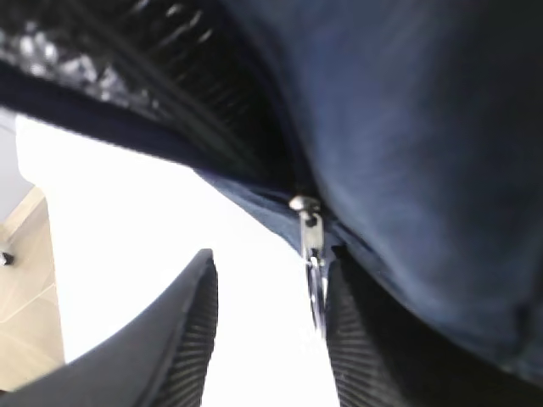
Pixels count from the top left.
[request] Between the spot at [23, 42] and the spot at [145, 298], what's closest to the camera?
[reply] the spot at [23, 42]
[request] Is it the spot at [283, 360] or the spot at [109, 260] that's closer to the camera?
[reply] the spot at [283, 360]
[request] How far off is the spot at [296, 281] from whoever took this picture?
[reply] 0.210 metres
[request] Compared to the spot at [123, 74], how much farther from the lens is the spot at [64, 292]?
[reply] 0.199 metres
[request] Checking: how far is the spot at [64, 292] from the spot at [296, 281]?
[reply] 0.171 metres
[request] Measure how far the spot at [145, 298] and the spot at [109, 260] are from each other.
[reply] 0.049 metres
[request] What's the as-the-crow-flies distance from the spot at [283, 360] to the spot at [123, 74]?
[reply] 0.154 metres
